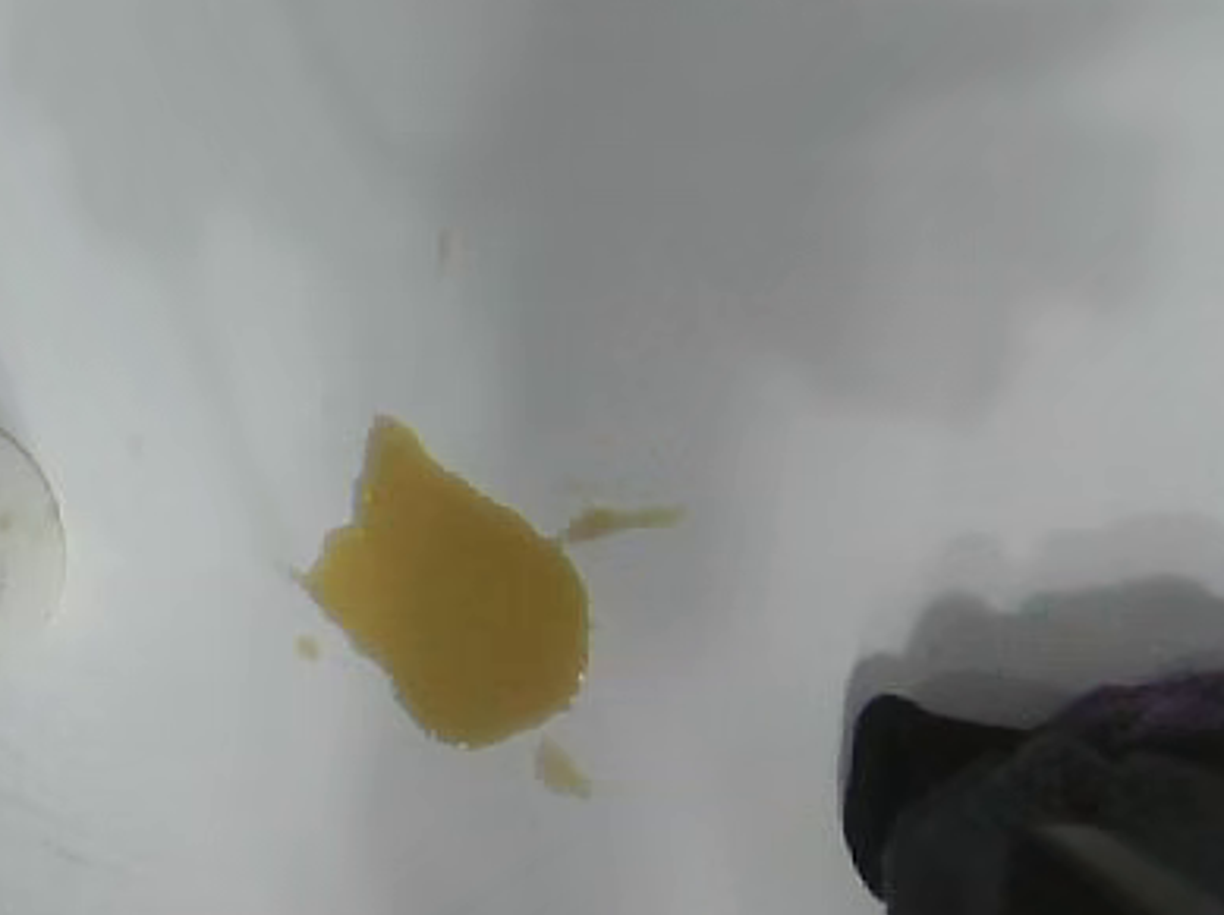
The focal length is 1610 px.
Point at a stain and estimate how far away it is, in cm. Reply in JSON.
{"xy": [438, 580], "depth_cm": 28.9}
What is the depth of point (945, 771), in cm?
23.6
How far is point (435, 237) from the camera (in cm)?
27.5
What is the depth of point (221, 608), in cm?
31.5
